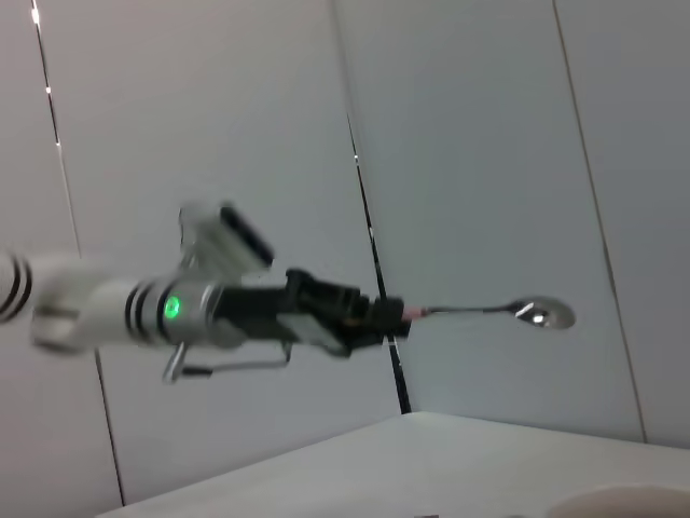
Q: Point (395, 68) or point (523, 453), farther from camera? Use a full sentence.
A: Of point (395, 68) and point (523, 453), the one sitting further away is point (395, 68).
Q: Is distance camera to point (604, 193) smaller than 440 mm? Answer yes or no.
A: No.
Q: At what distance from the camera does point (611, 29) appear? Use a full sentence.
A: Point (611, 29) sits 638 mm from the camera.
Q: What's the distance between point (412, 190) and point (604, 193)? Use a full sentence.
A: The vector from point (412, 190) to point (604, 193) has a length of 325 mm.
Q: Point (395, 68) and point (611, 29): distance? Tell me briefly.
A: Straight-line distance, point (395, 68) to point (611, 29): 359 mm.
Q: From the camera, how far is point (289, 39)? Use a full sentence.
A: Point (289, 39) lies at roughly 1027 mm from the camera.
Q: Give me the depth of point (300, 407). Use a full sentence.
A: The depth of point (300, 407) is 972 mm.
